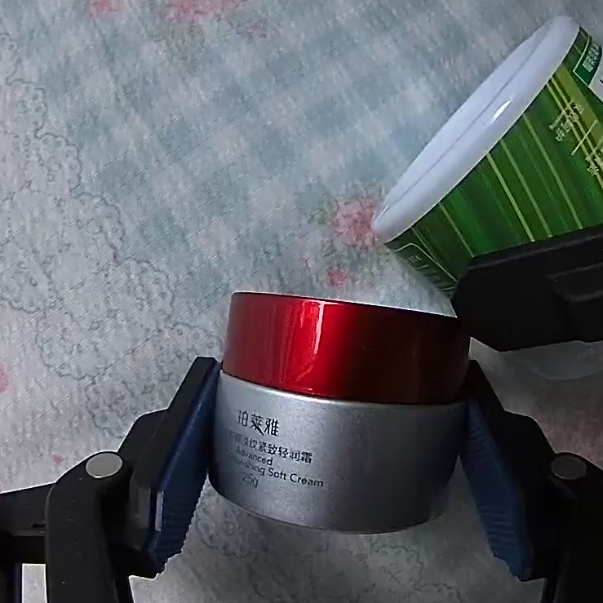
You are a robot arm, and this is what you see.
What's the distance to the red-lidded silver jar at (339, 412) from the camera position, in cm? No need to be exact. The red-lidded silver jar at (339, 412) sits 8 centimetres from the camera.
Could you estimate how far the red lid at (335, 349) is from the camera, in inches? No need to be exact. Seen from the camera, the red lid at (335, 349) lies at a depth of 3 inches.
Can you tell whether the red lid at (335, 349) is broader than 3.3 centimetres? No.
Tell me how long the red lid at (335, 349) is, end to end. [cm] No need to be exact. A ruler laid along the red lid at (335, 349) would read about 5 centimetres.
